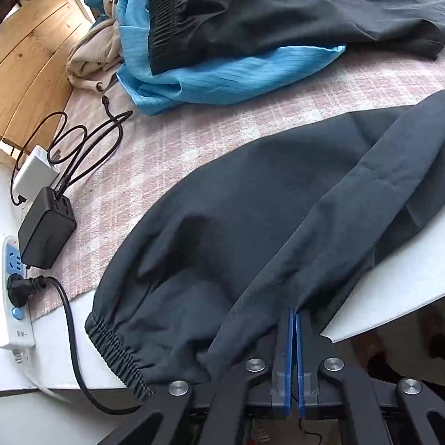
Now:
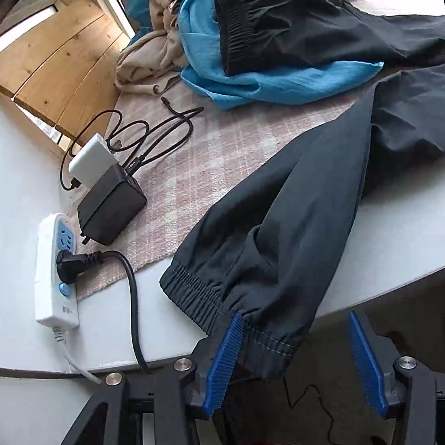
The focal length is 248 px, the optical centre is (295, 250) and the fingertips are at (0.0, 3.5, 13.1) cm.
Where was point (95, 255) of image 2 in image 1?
[37, 281]
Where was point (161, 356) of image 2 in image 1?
[98, 385]
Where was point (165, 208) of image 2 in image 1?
[90, 234]
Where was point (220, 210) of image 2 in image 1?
[127, 248]
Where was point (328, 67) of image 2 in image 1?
[271, 54]
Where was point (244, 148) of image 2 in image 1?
[164, 163]
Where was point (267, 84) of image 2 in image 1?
[190, 83]
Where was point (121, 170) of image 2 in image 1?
[49, 194]
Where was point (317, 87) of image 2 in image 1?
[253, 81]
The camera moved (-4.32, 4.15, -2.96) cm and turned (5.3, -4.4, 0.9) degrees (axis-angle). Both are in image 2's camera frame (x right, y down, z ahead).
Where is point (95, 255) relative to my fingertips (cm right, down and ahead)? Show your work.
Same point in image 1: (37, 281)
Lens distortion: too large to triangulate
Estimated depth ~ 18.3 cm
Right of the camera ~ -19.4 cm
Down from the camera ~ 0.5 cm
From the fingertips = (right, down, depth) - fingertips = (-19.4, 0.5, 18.3) - (0.0, 3.5, 13.1) = (-19.4, -3.0, 5.2) cm
Between the fingers? no
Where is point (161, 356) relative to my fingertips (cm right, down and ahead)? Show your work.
Same point in image 1: (98, 385)
Lens distortion: too large to triangulate
Estimated depth ~ 16.0 cm
Right of the camera ~ -10.5 cm
Down from the camera ~ 8.3 cm
From the fingertips = (right, down, depth) - fingertips = (-10.5, 8.3, 16.0) - (0.0, 3.5, 13.1) = (-10.5, 4.8, 2.9) cm
Between the fingers? no
